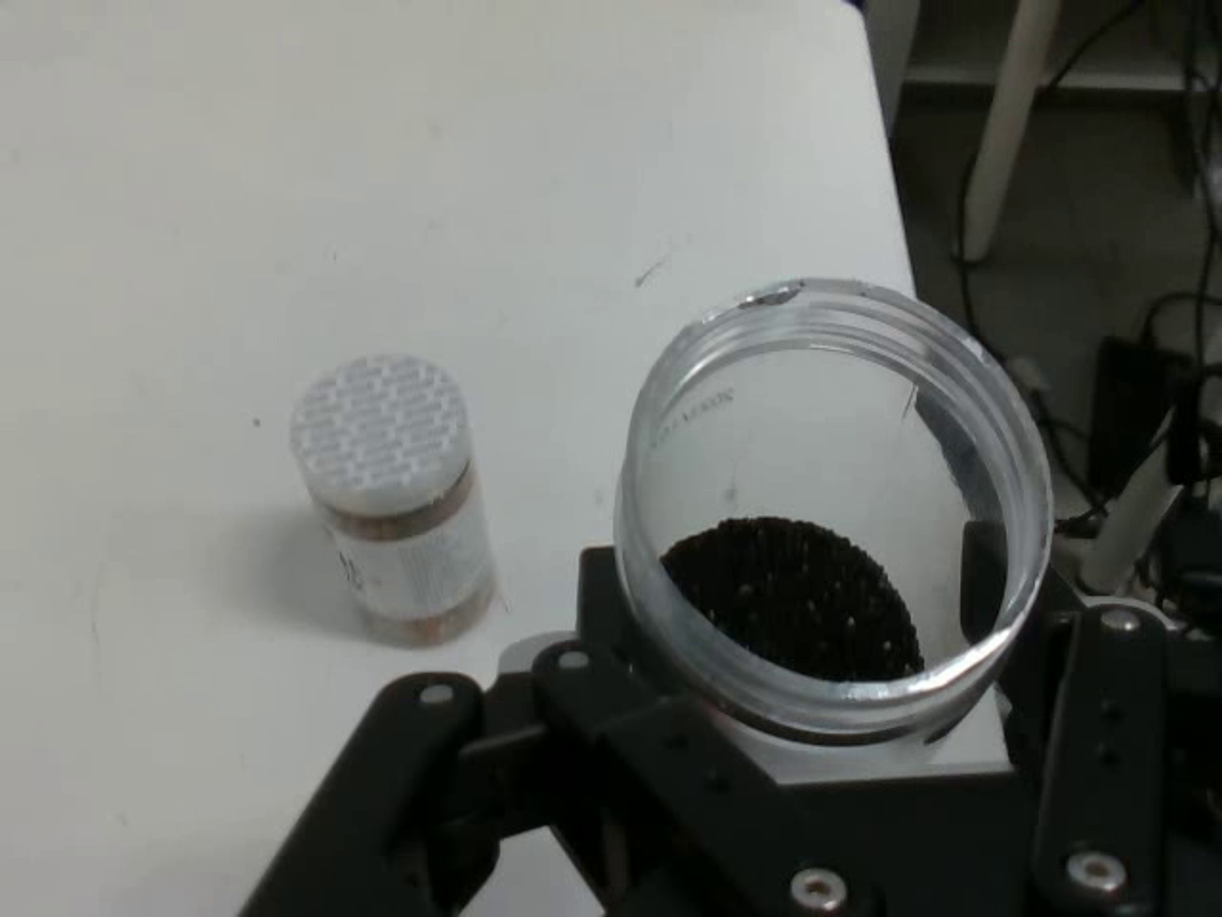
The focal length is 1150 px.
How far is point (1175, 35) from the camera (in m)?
1.23
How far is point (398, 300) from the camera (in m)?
0.62
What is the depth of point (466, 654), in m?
0.49
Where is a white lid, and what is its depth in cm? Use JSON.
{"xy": [379, 430], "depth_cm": 41.5}
